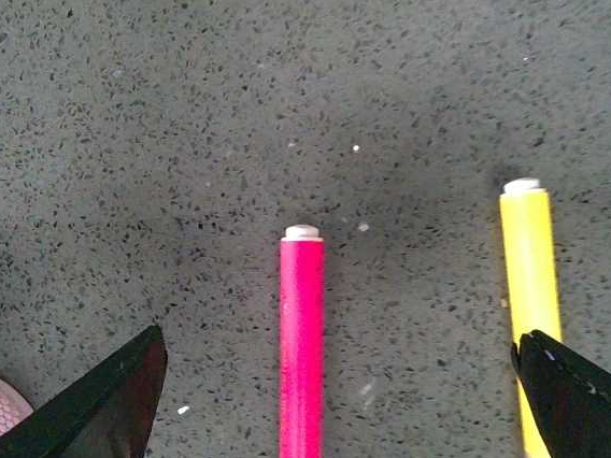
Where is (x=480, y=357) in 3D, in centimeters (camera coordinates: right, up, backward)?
(6.5, -4.8, -15.7)

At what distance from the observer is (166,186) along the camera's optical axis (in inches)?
6.71

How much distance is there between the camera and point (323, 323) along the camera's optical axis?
16.1cm

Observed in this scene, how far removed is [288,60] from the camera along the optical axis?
17.1cm

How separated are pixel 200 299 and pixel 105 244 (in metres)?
0.045

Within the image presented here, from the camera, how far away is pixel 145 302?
16.7 centimetres

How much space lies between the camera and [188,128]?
172mm

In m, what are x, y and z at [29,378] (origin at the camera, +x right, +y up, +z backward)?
(-0.112, -0.061, -0.168)

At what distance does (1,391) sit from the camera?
164 mm

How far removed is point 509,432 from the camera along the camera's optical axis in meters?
0.154

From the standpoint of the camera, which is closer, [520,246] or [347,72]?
[520,246]

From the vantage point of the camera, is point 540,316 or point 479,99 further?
point 479,99

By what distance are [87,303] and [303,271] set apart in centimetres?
8.9

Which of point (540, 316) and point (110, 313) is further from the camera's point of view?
point (110, 313)

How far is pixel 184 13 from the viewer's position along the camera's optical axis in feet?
0.578

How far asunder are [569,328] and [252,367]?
0.119 meters

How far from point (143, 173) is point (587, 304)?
0.578ft

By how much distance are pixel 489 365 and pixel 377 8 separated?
143 millimetres

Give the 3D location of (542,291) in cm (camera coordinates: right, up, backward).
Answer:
(8.0, -2.1, -14.5)

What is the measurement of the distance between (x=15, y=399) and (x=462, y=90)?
21.3 cm

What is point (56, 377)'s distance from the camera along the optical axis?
0.548 ft
